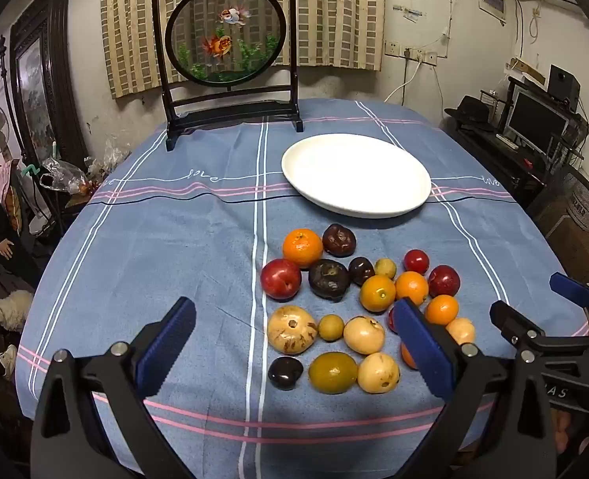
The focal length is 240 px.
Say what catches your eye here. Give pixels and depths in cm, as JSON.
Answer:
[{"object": "round goldfish panel", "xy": [227, 33], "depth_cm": 41.0}, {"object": "tablecloth", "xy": [175, 247], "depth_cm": 30.1}, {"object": "empty white plate", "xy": [355, 174], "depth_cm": 40.9}]

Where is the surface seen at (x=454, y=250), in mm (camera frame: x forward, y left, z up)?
(286, -225, -17)

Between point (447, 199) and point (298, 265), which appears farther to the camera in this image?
point (447, 199)

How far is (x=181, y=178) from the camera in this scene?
412 mm

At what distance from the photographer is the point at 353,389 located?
17.9 cm

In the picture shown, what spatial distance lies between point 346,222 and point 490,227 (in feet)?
0.858

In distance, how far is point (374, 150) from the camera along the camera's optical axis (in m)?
0.449

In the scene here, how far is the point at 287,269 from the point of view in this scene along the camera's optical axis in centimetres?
24.0

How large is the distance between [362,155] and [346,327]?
359 mm

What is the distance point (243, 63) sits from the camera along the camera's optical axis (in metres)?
0.478

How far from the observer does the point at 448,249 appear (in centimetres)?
28.7

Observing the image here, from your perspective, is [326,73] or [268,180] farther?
[326,73]

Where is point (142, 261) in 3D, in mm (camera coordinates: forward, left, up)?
(282, 206, -32)

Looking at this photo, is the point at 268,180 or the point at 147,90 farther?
the point at 147,90

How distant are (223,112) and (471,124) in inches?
47.31

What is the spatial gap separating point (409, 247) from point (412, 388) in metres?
0.181

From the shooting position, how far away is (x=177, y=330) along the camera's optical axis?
8.8 cm

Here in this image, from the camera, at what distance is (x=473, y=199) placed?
1.166 ft
